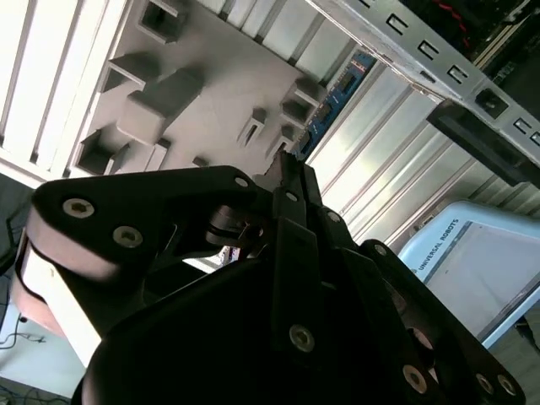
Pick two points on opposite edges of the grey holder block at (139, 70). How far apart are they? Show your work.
True size ~ 5.4 cm
Opposite edges: (105, 74), (159, 69)
Size in pixels = sqrt((159 - 105)**2 + (74 - 69)**2) = 54 px
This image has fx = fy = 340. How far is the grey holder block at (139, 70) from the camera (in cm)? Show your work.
Distance from the camera = focal length * true size / size in pixels = 340 * 5.4 / 54 = 34.0 cm
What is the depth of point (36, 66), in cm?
34.6
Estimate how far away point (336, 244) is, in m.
0.113
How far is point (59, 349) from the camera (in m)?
1.721
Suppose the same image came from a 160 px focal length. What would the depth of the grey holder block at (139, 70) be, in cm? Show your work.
Distance from the camera = focal length * true size / size in pixels = 160 * 5.4 / 54 = 16.0 cm
